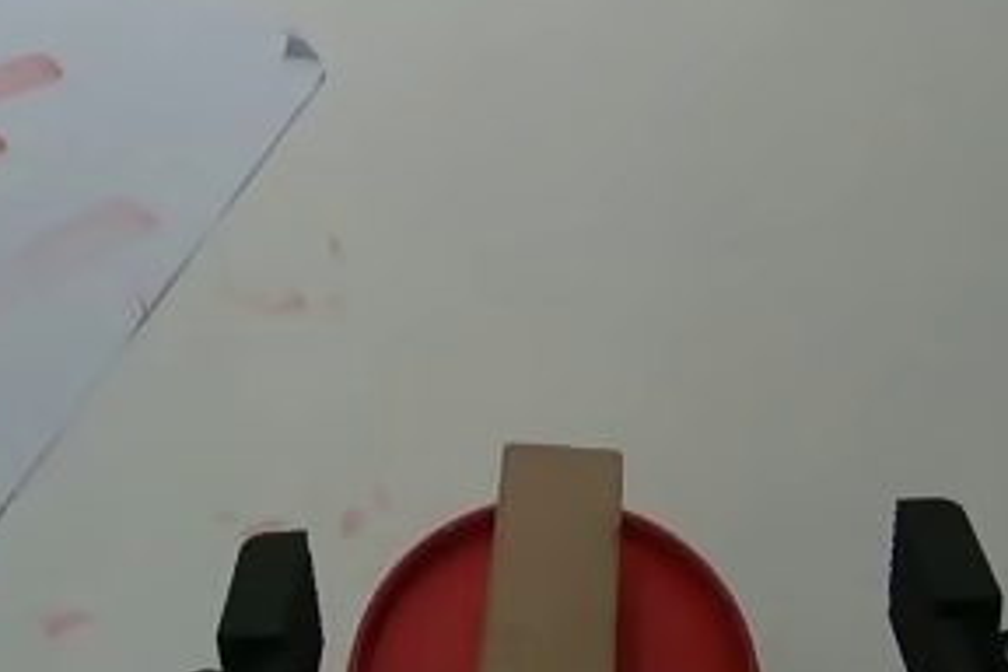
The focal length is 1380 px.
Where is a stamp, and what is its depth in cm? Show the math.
Position in the image: (551, 635)
Endpoints: (483, 634), (612, 639)
Span in the image = sqrt((612 - 483)**2 + (639 - 634)**2) = 129 px
Real span ~ 1.8 cm
Distance from the camera = focal length * real span / span in the image = 1380 * 1.8 / 129 = 19.3 cm
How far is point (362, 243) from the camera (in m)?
0.295
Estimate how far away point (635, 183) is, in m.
0.314
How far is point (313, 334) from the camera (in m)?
0.276
